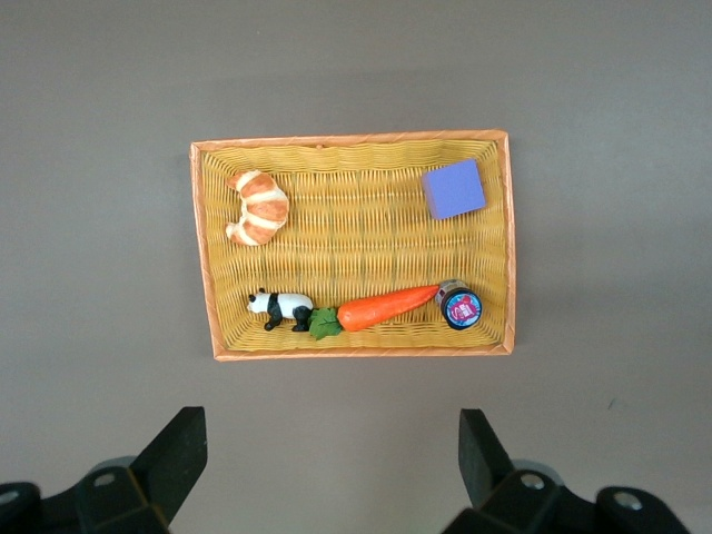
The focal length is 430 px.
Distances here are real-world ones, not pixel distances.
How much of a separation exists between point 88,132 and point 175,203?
0.154 metres

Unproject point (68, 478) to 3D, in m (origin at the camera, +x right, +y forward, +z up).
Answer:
(-0.452, 0.663, -0.321)

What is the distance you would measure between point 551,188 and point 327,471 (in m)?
0.524

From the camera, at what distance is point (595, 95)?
575 mm

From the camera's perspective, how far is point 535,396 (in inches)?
24.71

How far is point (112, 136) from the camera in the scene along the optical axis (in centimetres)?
59.9

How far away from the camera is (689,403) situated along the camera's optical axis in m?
0.622

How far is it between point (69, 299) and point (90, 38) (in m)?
0.368

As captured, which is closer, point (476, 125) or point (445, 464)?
point (476, 125)

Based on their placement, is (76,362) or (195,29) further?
(76,362)

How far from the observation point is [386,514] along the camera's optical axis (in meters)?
0.656

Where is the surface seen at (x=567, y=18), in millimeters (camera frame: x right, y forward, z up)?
(275, 564, 335)

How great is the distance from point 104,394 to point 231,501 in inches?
9.99

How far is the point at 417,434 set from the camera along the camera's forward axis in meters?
0.639

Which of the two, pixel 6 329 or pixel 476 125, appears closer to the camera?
pixel 476 125

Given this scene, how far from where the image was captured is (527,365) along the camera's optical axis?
622 millimetres

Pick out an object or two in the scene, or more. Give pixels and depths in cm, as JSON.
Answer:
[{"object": "yellow tray", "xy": [356, 139], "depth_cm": 53.1}]

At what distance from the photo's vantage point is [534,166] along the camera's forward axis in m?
0.588
